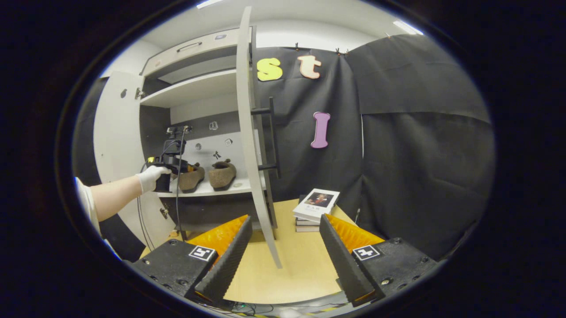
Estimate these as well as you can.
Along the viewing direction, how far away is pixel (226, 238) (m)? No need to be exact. 0.09 metres
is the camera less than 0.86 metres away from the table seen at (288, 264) yes
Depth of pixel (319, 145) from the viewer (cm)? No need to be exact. 102 centimetres
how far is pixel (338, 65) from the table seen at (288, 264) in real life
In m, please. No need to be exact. 1.52 metres
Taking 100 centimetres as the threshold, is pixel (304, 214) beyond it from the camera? no
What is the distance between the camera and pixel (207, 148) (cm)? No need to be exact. 67 centimetres
